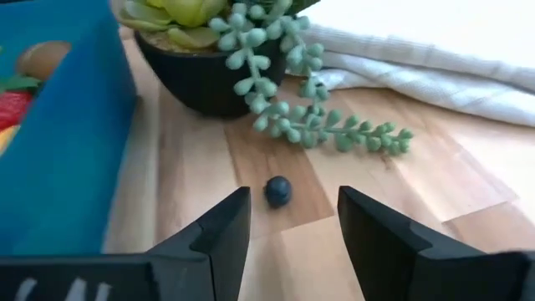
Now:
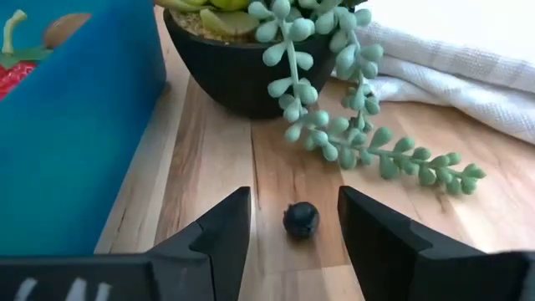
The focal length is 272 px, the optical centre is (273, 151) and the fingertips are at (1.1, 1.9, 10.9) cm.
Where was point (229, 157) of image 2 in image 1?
[208, 153]
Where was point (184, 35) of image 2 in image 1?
[156, 51]
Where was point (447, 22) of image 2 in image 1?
[374, 19]
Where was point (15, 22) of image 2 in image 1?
out of view
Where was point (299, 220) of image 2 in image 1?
[277, 192]
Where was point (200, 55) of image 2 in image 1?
[171, 67]
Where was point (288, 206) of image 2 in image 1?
[266, 183]
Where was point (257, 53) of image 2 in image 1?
[221, 60]
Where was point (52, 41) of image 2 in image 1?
[27, 68]
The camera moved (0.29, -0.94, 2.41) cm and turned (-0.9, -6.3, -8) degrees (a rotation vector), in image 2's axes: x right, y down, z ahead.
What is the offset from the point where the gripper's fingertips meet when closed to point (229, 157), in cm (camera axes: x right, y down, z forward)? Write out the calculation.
Same point in image 1: (208, 153)
Lens distortion: small
Without the rotation = (208, 153) rotated by (0.9, 6.3, 8) degrees = (239, 142)
Shift in y = 142 - 157 = -15 px
Pixels from centre = 142 - 151 = -9 px
Depth = (focal length · move down - pixels from centre · move ahead) / shift = (272 · (-0.94) - (-9) · 2.41) / (-15) = (-255.68 - (-21.69)) / (-15) = -233.99 / (-15) = 15.6 cm
Right of the camera = (x - centre x) · depth / focal length = (229 - 273) · 15.6 / 272 = -2.5 cm
Down from the camera = (y - centre y) · depth / focal length = (157 - 151) · 15.6 / 272 = 0.3 cm
Offset = (right, down, depth) - fingertips = (-2.5, 0.3, 15.6) - (1.1, 1.9, 10.9) = (-3.6, -1.6, 4.7) cm
Between the fingers? no
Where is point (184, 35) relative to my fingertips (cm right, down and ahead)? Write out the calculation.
Same point in image 1: (156, 51)
Lens distortion: small
Without the rotation = (156, 51) rotated by (0.9, 6.3, 8) degrees = (204, 37)
Shift in x = 204 - 184 = 20 px
Pixels from centre = 204 - 273 = -69 px
Depth = (focal length · move right - pixels from centre · move ahead) / shift = (272 · 0.29 - (-69) · 2.41) / 20 = (78.88 - (-166.29)) / 20 = 245.17 / 20 = 12.3 cm
Right of the camera = (x - centre x) · depth / focal length = (184 - 273) · 12.3 / 272 = -4.0 cm
Down from the camera = (y - centre y) · depth / focal length = (35 - 151) · 12.3 / 272 = -5.2 cm
Offset = (right, down, depth) - fingertips = (-4.0, -5.2, 12.3) - (1.1, 1.9, 10.9) = (-5.1, -7.1, 1.4) cm
Between the fingers? no
